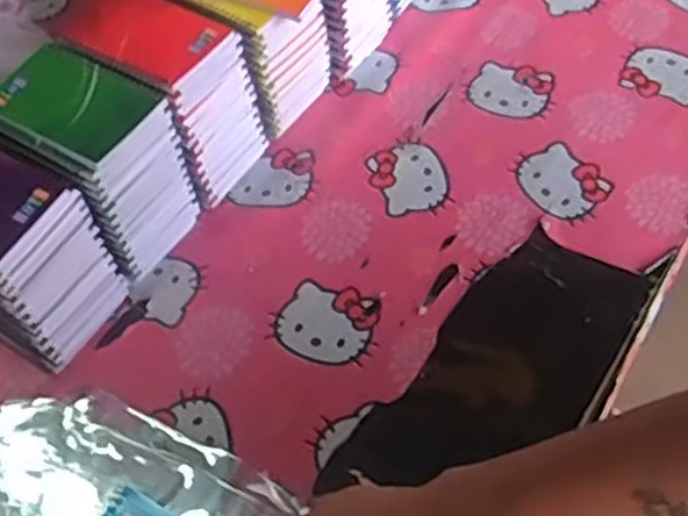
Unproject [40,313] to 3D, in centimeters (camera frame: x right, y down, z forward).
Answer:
(-23.4, 4.2, 64.0)

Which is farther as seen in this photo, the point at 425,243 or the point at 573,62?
the point at 573,62

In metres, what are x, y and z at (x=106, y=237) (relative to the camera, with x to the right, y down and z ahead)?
(-0.192, -0.017, 0.672)

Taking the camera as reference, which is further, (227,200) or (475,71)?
(475,71)

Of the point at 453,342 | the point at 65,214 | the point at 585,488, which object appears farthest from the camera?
the point at 453,342

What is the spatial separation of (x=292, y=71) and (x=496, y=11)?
10.63 inches

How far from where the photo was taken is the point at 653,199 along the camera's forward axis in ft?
2.489

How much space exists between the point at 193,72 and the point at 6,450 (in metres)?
0.332

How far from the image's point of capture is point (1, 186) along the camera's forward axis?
606 millimetres

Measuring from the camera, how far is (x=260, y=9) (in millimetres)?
716

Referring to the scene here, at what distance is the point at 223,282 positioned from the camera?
725 millimetres

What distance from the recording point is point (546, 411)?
653 mm

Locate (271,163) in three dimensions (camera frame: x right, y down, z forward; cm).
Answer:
(-7.1, -9.3, 80.7)

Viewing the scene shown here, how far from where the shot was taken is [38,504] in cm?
62.1

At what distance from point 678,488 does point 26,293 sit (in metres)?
0.464

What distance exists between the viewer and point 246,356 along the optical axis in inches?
27.02

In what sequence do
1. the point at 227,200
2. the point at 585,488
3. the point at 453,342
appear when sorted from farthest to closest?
1. the point at 227,200
2. the point at 453,342
3. the point at 585,488

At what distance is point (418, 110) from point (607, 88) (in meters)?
0.196

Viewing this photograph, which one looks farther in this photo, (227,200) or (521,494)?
(227,200)

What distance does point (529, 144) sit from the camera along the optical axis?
0.800 m

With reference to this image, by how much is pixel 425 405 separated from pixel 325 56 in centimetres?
37.3

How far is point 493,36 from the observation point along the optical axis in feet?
2.920

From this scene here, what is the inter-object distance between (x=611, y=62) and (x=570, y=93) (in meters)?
0.074
